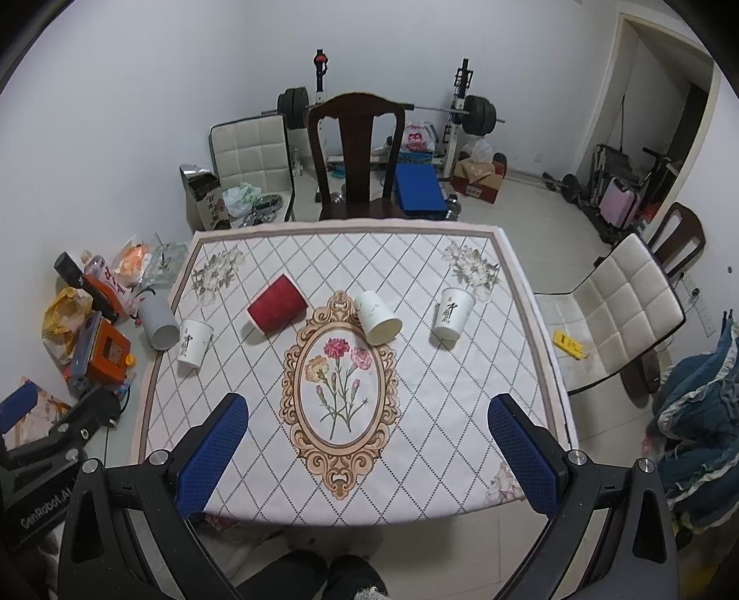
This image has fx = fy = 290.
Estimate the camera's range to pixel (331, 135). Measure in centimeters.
Approximately 210.0 cm.
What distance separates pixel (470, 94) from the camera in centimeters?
Roughly 178.2 cm.
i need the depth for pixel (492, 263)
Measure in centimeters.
The camera is 69.3 cm from pixel (492, 263).
